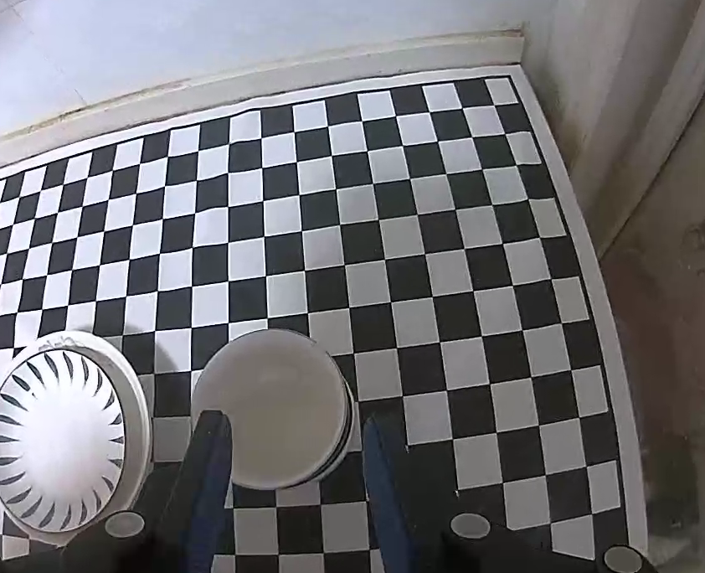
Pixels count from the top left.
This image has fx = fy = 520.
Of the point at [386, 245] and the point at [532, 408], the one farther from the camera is the point at [386, 245].
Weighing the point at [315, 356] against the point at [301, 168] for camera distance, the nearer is the point at [315, 356].
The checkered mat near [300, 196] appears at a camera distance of 52 cm.
